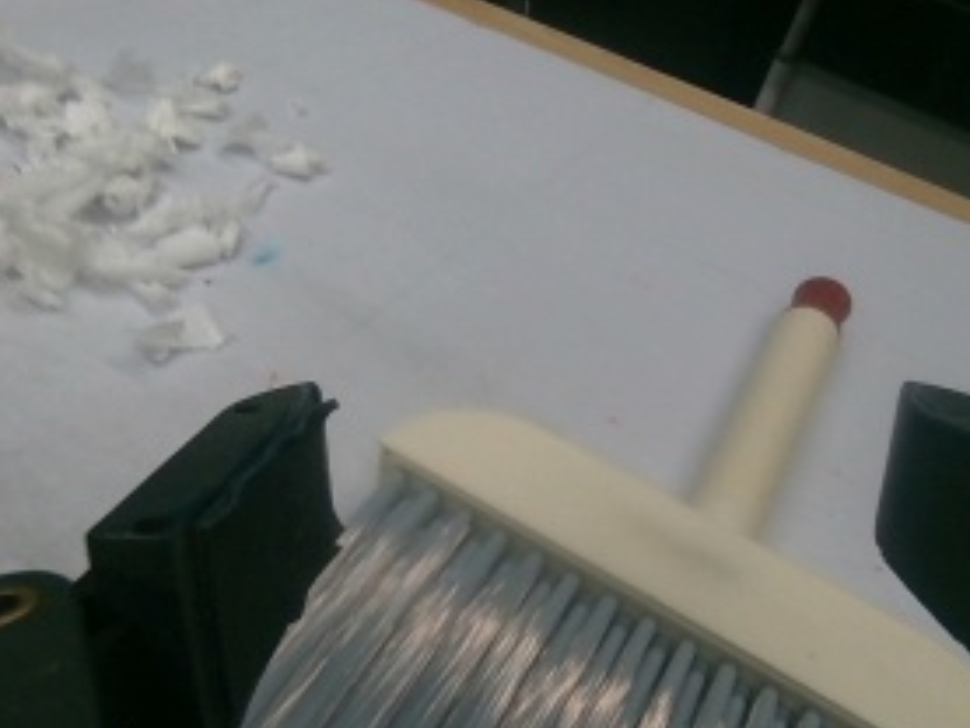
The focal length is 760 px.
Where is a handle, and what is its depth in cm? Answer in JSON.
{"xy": [740, 477], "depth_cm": 22.0}
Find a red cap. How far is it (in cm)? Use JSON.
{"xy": [821, 292], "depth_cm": 29.0}
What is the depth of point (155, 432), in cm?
19.5
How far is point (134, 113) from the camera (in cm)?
30.3
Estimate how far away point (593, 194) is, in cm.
33.8
